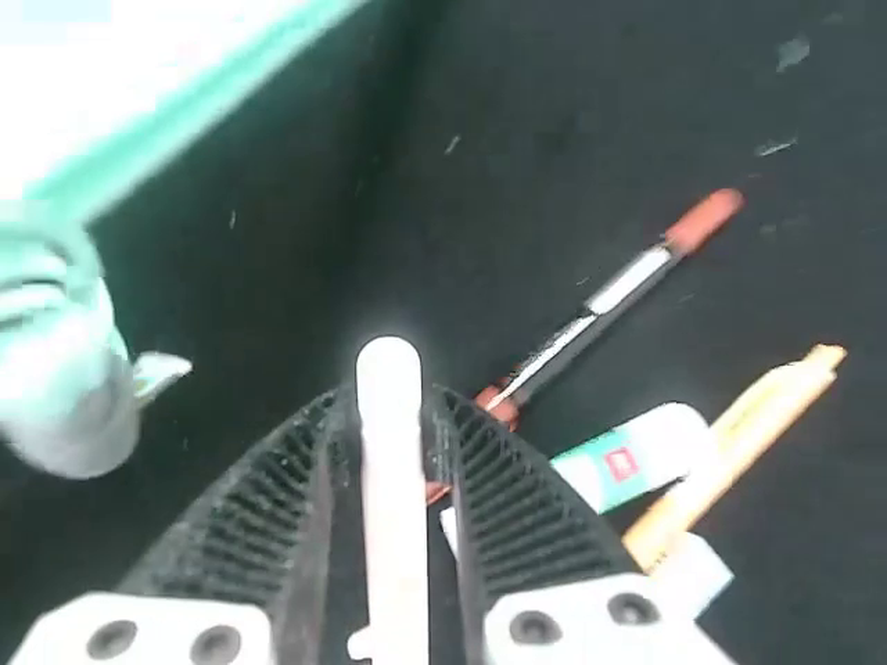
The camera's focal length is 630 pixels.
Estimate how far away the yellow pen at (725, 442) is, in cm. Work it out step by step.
Actual span: about 1.7 cm
Endpoints: (711, 429), (751, 466)
Apparent span = sqrt((751 - 711)^2 + (466 - 429)^2) = 54 px
Distance = focal length * actual span / apparent span = 630 * 1.7 / 54 = 19.8 cm
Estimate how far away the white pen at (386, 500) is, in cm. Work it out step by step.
Actual span: about 1.3 cm
Endpoints: (362, 500), (426, 500)
Apparent span = 426 - 362 = 64 px
Distance = focal length * actual span / apparent span = 630 * 1.3 / 64 = 12.8 cm
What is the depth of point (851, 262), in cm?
22.3
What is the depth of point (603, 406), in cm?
20.2
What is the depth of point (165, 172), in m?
0.184
